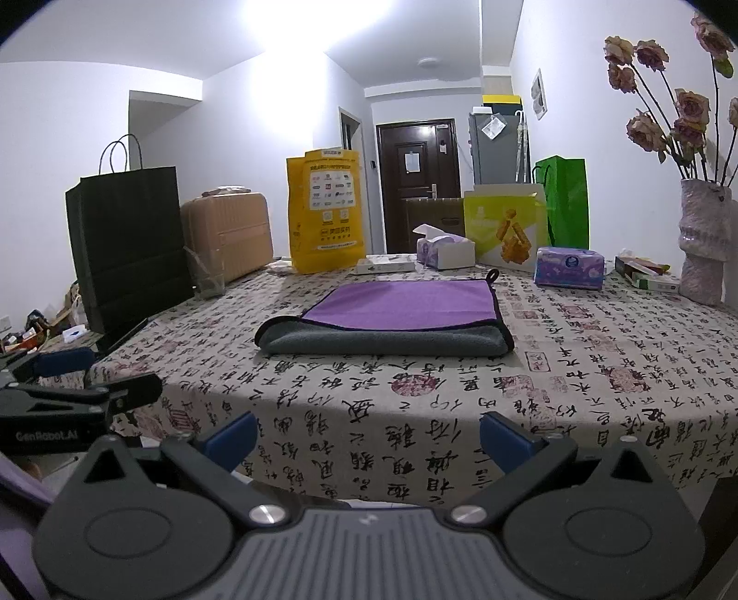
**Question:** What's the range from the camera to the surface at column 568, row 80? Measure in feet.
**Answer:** 4 ft

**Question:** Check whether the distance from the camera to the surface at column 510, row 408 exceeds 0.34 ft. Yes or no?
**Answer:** yes

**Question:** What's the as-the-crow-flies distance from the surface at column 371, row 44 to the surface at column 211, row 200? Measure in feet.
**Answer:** 11 ft

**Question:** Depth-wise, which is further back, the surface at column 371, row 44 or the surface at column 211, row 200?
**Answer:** the surface at column 371, row 44

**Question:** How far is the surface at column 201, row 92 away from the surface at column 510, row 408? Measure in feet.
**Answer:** 14 ft

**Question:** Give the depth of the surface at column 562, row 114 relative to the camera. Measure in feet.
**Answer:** 5 ft

